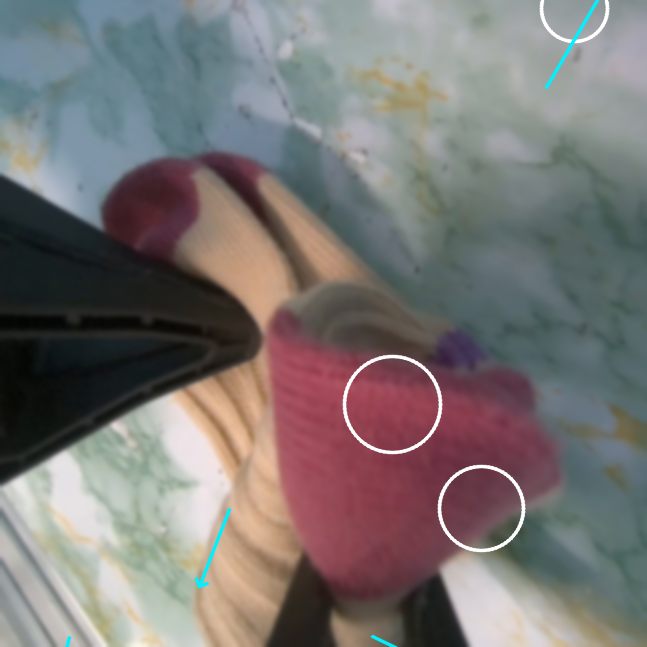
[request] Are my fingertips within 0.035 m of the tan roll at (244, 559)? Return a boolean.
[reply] true
